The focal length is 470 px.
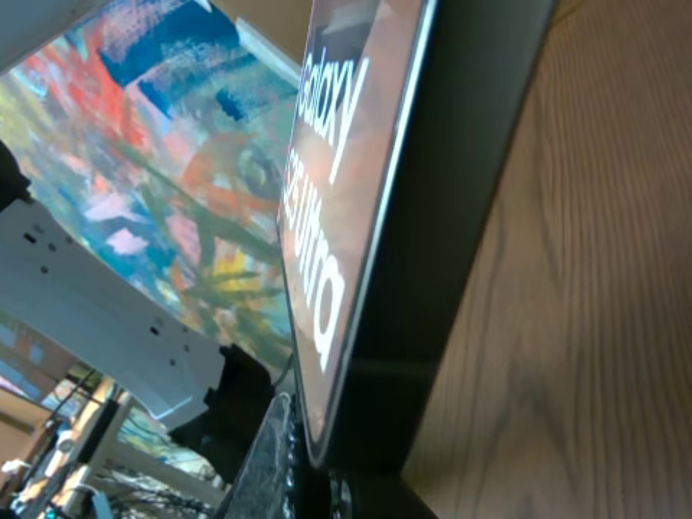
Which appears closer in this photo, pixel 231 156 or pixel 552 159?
pixel 552 159

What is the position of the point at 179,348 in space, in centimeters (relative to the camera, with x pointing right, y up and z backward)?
(-12.6, -6.7, -34.3)

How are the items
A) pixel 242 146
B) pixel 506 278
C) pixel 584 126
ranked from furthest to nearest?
1. pixel 242 146
2. pixel 584 126
3. pixel 506 278

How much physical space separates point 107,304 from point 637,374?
341 millimetres

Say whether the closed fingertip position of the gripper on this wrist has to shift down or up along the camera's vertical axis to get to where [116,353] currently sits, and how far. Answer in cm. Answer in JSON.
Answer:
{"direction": "down", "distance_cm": 3.2}

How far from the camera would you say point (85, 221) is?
1.254 meters

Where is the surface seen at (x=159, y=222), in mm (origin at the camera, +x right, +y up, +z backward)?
(-491, 97, -1189)

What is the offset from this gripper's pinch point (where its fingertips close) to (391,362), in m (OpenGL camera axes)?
(0.016, 0.020, 0.026)

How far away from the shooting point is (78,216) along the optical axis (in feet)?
4.077

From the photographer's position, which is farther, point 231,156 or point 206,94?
point 231,156

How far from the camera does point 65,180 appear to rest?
3.755 ft

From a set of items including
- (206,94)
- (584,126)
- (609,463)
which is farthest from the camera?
(206,94)

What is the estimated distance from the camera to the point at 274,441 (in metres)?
0.073

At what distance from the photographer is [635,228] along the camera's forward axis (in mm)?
355

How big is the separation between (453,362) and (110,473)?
1389mm

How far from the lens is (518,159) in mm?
521

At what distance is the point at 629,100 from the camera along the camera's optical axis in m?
0.438

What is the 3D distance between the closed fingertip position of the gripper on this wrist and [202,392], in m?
0.281

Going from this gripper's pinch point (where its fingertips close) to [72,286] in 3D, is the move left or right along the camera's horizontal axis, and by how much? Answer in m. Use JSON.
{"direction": "left", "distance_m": 0.174}

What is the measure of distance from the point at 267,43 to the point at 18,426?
12.861 feet

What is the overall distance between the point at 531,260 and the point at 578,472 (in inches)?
7.21

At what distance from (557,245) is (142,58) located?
0.787 meters

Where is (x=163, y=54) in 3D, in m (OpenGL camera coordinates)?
(-0.331, 0.374, -0.817)

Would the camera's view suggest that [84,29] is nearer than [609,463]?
No

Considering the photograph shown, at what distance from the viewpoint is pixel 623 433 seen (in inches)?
11.04

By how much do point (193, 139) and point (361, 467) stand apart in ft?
3.227

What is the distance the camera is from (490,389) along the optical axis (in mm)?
371
